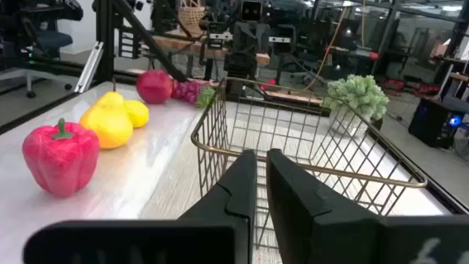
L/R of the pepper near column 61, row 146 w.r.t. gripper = Left
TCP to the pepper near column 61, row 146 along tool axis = 6.4 in
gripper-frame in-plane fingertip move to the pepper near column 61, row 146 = Left by 8.1 in, down by 2.9 in
